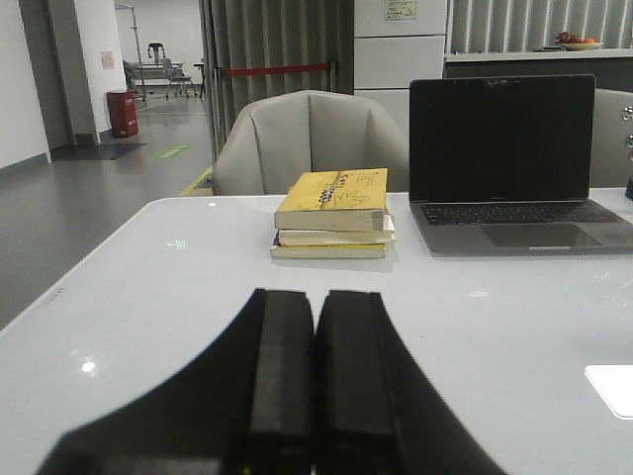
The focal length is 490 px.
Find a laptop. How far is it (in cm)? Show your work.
Pixel: (499, 145)
Opposite edges: (410, 169), (588, 163)
Size in pixels = sqrt((588 - 410)**2 + (169 - 163)**2) = 178 px
Real size ~ 28.8 cm
Distance = focal length * real size / size in pixels = 490 * 28.8 / 178 = 79.3 cm
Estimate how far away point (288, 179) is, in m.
1.188
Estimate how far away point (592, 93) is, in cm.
78.7
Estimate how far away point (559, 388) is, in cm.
39.8
